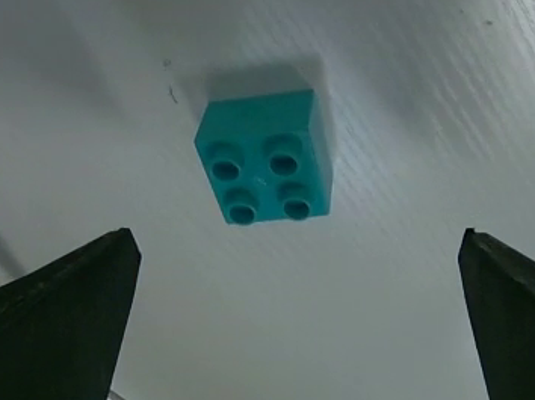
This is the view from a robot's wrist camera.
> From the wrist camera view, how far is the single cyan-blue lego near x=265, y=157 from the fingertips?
25 mm
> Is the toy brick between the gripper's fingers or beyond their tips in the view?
Beyond
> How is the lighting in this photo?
The lighting is dim, with soft shadows on the pale surface.
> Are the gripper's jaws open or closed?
Open
